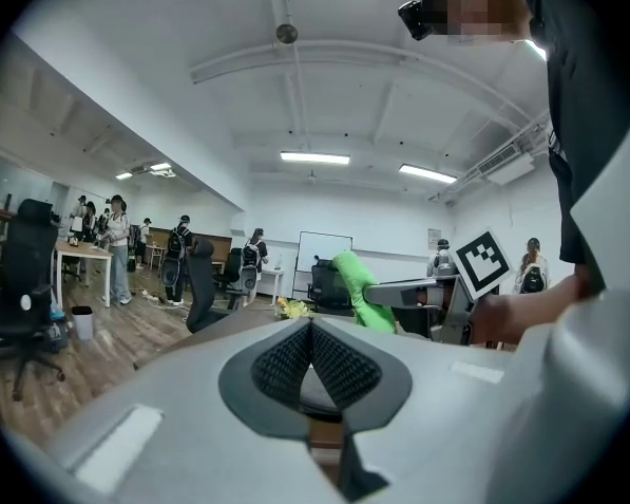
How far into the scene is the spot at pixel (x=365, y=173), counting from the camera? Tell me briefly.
The distance between the lens and the spot at pixel (x=365, y=173) is 343.8 centimeters.
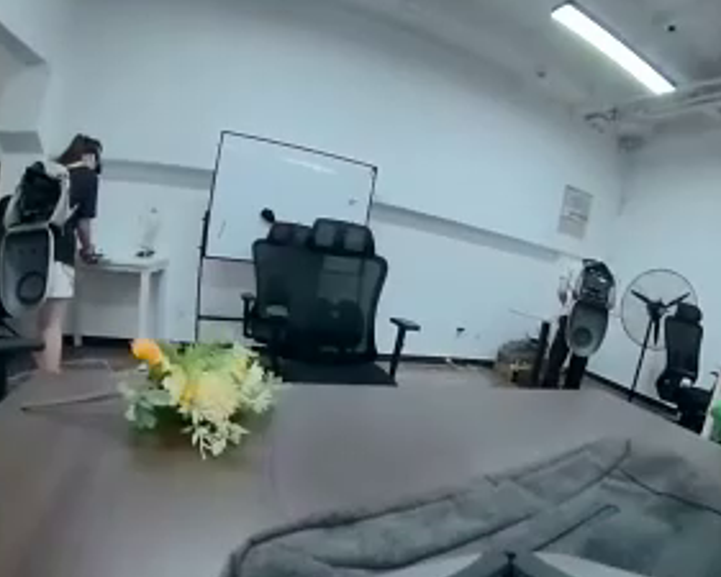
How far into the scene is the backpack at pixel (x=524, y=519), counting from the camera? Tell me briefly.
The distance between the lens and the backpack at pixel (x=524, y=519) is 24.5 centimeters.
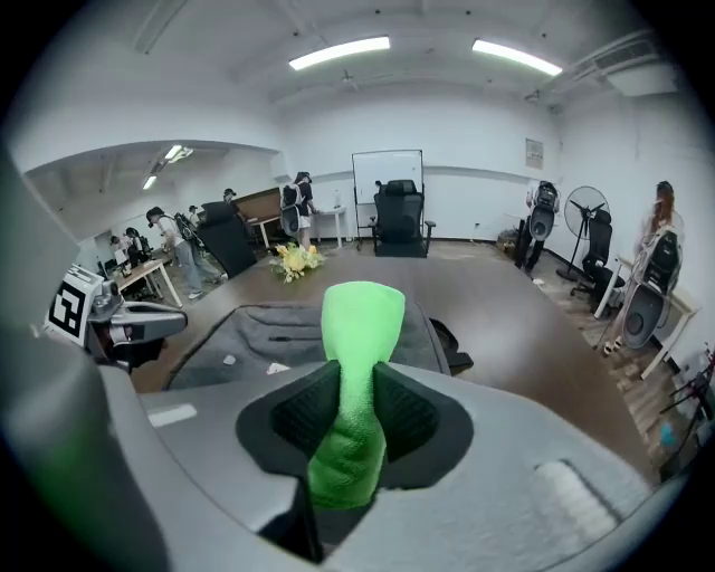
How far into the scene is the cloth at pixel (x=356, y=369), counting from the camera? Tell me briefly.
The distance between the lens and the cloth at pixel (x=356, y=369) is 9.7 centimeters.
